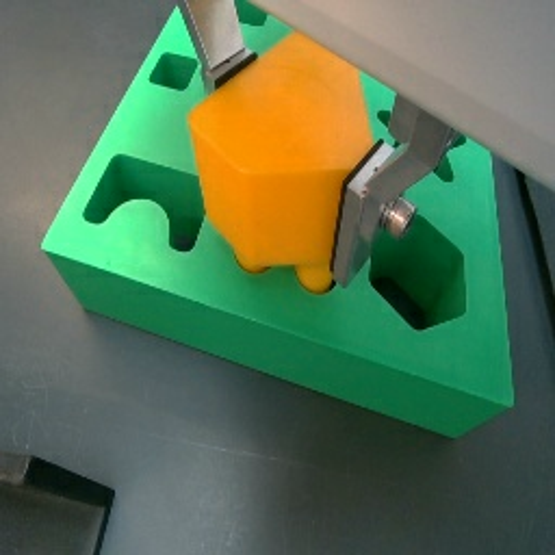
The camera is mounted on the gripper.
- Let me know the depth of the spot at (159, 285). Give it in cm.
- 16.1cm
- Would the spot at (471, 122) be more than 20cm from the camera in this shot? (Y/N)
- N
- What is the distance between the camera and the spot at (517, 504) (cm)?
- 17.8cm
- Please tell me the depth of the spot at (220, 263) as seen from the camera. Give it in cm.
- 16.7cm
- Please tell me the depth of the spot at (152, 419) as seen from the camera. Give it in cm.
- 18.5cm
